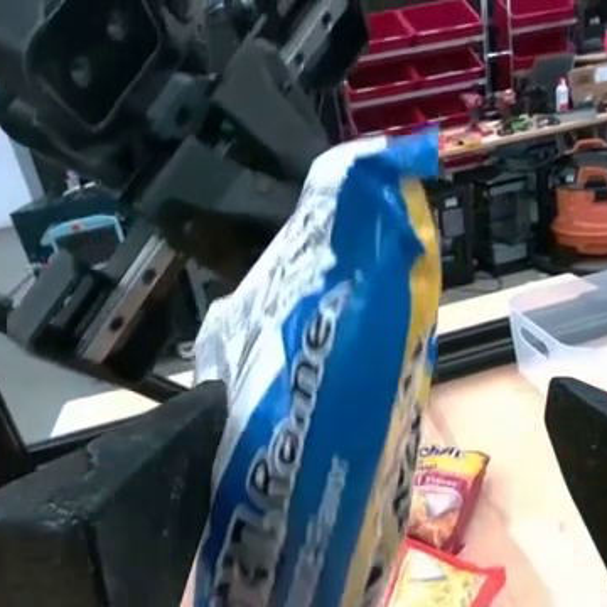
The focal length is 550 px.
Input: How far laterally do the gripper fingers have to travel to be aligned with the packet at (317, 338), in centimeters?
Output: That's 1.3 centimetres to the left.
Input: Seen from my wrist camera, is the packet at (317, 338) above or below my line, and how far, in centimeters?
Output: Go 2.2 centimetres up.
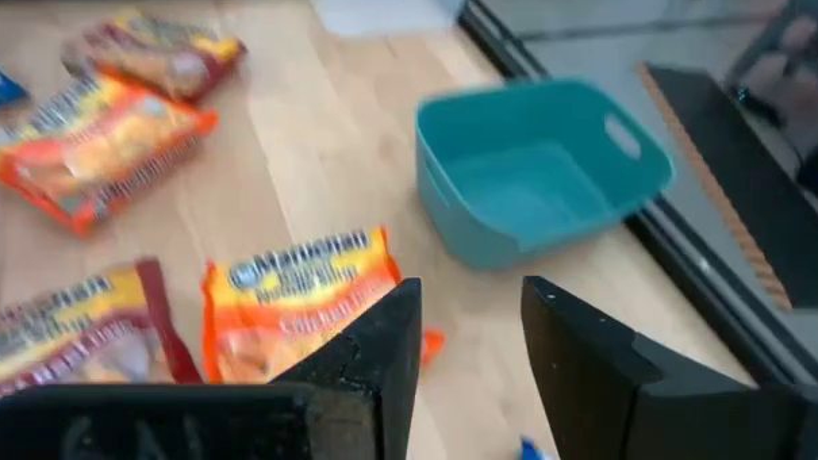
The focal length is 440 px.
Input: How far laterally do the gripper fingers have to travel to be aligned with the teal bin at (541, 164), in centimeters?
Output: That's 10.6 centimetres to the right.
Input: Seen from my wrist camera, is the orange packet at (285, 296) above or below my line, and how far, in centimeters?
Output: Go 9.3 centimetres down.
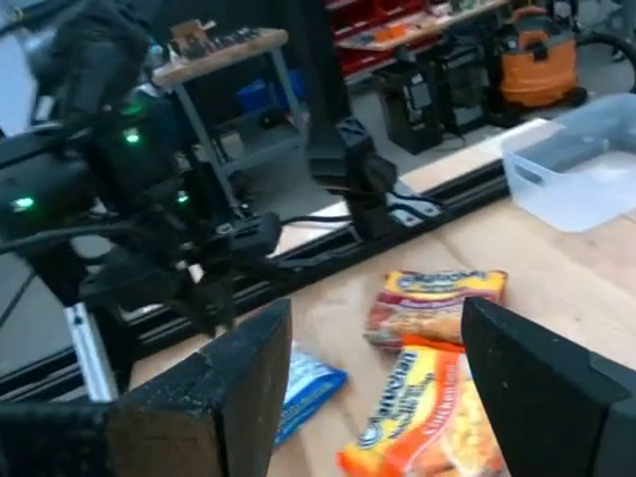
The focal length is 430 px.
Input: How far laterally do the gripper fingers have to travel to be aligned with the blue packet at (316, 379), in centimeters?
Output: That's 2.8 centimetres to the left.
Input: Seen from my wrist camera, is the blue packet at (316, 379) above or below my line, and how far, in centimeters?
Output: Go 20.0 centimetres down.
